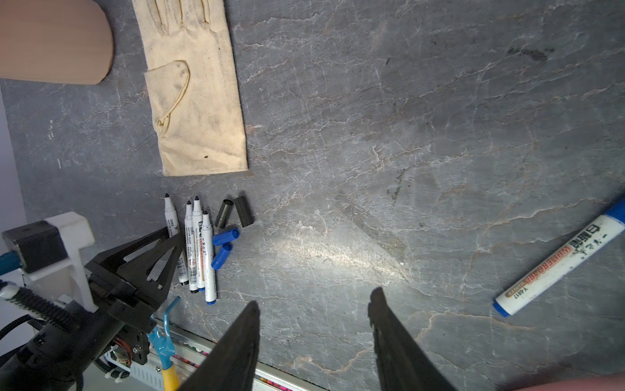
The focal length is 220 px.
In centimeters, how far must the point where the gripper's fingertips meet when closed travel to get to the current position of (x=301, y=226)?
15.8

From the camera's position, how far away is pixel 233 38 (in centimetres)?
24.5

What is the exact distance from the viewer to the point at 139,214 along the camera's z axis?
344 mm

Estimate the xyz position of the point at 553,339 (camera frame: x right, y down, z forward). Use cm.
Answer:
(20.4, 12.2, 18.8)

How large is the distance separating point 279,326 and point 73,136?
44.9cm

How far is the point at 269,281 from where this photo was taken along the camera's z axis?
278 mm

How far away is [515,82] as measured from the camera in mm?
171

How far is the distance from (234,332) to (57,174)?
0.567m

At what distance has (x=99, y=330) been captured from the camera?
230 mm

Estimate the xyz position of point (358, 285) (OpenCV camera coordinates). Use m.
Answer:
(0.047, 0.099, 0.239)

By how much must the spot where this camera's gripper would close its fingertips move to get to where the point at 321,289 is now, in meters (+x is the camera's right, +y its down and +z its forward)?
(0.007, 0.059, 0.160)

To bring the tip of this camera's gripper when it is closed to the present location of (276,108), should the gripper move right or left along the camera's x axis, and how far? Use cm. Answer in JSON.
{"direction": "left", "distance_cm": 4.2}

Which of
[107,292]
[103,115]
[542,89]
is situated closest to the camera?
[542,89]

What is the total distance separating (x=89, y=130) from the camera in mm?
354

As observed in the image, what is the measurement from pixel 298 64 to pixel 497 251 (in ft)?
0.814

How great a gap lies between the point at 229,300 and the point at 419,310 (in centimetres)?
24.1

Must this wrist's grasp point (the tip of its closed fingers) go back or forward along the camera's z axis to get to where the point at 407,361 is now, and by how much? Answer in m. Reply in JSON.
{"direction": "back", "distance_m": 0.032}

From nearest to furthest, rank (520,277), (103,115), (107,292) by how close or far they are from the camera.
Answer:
(520,277)
(107,292)
(103,115)

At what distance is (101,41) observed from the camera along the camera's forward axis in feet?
0.948

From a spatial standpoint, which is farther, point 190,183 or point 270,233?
point 190,183

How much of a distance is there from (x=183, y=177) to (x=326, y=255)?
0.219 meters

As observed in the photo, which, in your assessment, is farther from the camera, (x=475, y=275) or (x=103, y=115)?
(x=103, y=115)

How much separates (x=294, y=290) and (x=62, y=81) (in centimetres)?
40.0

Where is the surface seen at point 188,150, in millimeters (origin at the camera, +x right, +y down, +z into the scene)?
(-164, -45, 282)

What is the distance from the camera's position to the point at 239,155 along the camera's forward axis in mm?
258

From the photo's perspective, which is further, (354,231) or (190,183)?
(190,183)

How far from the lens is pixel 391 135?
20.6cm
